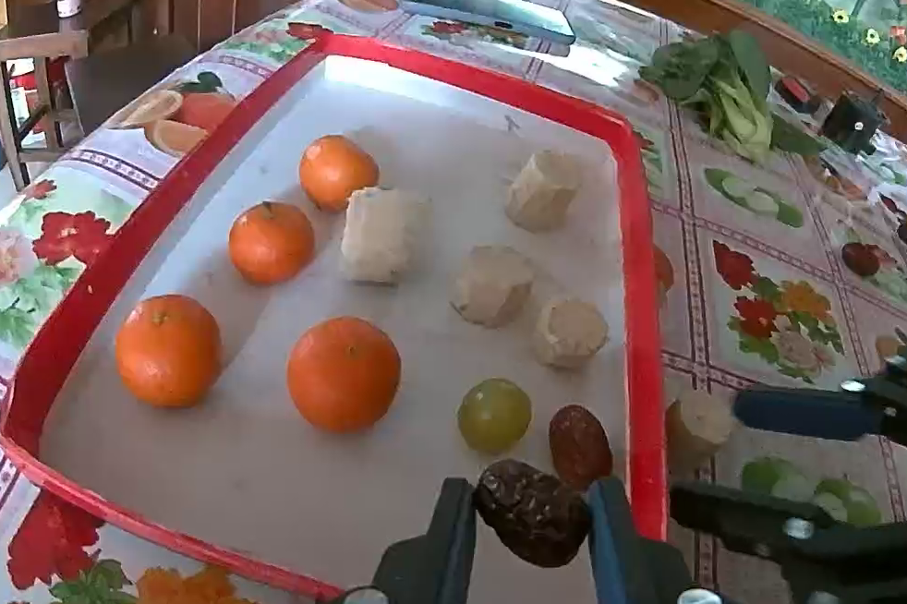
Query: In the image, to move the flat dark box at pixel (x=487, y=2) to the red date at pixel (x=577, y=446), is the direction down or up?
Result: down
Query: To place the red-rimmed tray at pixel (x=75, y=313) at the dark wrinkled date at pixel (x=532, y=510), would a person move it down or up in the picture?
Result: down
Query: Answer right or left: where is the green grape relative to the red-rimmed tray at pixel (x=75, y=313) in the photo?
Result: right
Query: In comparison to the dark wrinkled date at pixel (x=532, y=510), how is the green grape placed relative to the camera: farther or closer?
Result: farther
Query: If the robot picked up the leafy green vegetable, which horizontal direction would it need to carry it to reach the dark wrinkled date at pixel (x=532, y=510)?
Result: left
